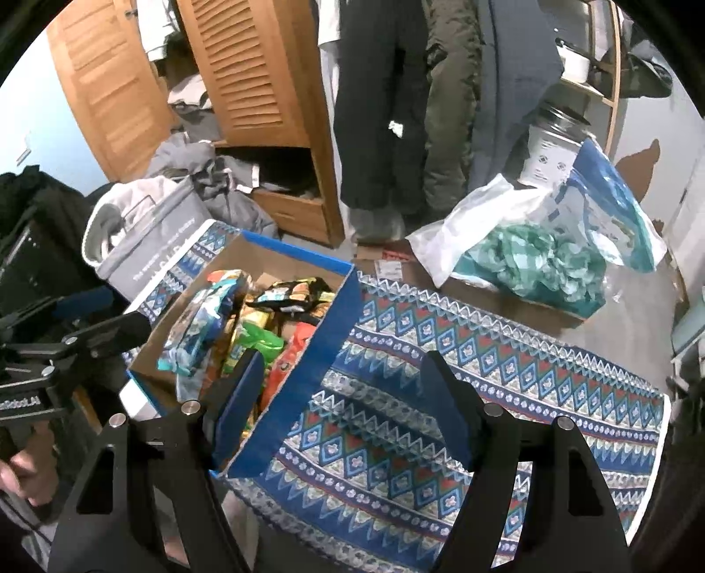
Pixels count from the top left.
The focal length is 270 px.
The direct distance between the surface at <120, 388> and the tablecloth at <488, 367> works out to 109.7 centimeters.
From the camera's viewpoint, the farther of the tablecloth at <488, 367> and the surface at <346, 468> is the tablecloth at <488, 367>.
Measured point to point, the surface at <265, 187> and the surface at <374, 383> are 92.0 centimeters apart.
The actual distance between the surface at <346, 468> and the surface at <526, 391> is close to 27.6 centimeters.
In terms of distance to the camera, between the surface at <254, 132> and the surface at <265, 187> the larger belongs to the surface at <265, 187>.
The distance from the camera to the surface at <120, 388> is 68.9 centimeters.
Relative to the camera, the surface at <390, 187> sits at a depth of 58.9 centimeters.
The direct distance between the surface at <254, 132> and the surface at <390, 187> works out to 50.0 centimeters.
